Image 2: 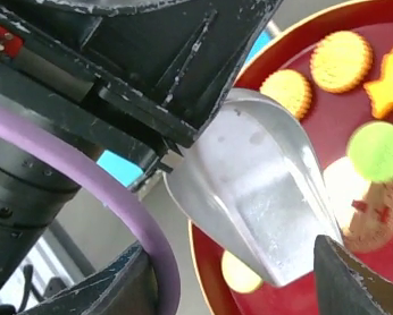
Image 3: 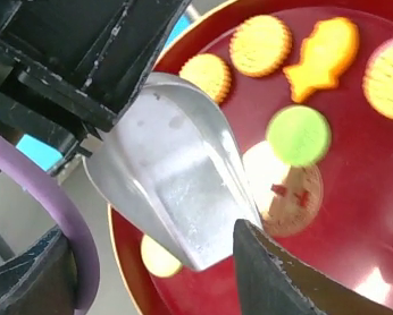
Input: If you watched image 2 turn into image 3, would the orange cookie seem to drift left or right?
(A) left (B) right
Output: (A) left
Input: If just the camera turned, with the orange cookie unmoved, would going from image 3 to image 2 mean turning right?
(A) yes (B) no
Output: (B) no
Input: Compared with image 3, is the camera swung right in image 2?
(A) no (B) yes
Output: (A) no
